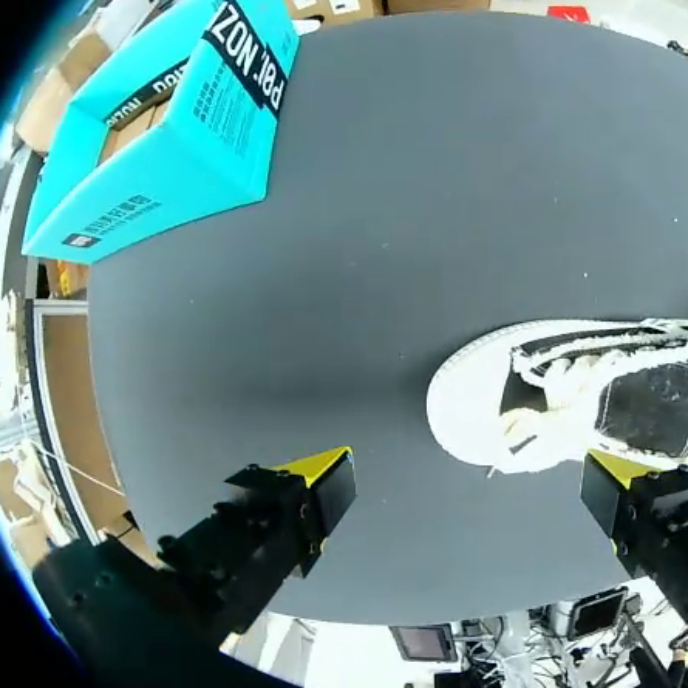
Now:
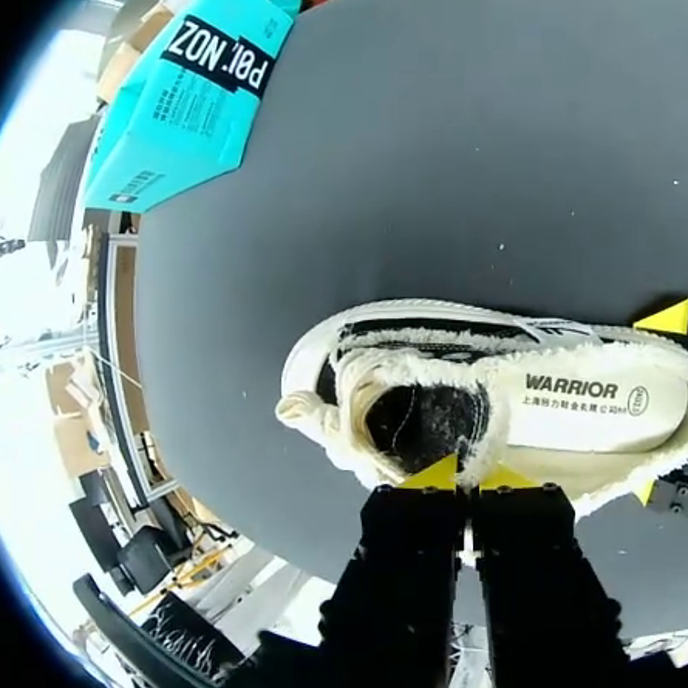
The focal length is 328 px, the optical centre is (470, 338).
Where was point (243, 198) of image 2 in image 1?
[279, 234]
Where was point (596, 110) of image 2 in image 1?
[622, 169]
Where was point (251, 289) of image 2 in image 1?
[315, 338]
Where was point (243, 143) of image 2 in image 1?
[266, 170]
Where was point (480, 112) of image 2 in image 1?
[547, 166]
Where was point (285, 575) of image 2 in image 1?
[286, 648]
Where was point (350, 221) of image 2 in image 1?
[448, 258]
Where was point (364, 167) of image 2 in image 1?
[451, 207]
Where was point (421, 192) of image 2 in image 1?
[515, 233]
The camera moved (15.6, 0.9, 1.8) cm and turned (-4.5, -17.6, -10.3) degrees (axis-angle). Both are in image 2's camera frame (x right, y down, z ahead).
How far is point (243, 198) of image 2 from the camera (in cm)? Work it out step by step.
In image 1: (279, 234)
Lens distortion: too large to triangulate
Depth ≈ 24.0 cm
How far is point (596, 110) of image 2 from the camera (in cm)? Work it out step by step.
In image 1: (622, 169)
Lens distortion: too large to triangulate
Depth ≈ 16.5 cm
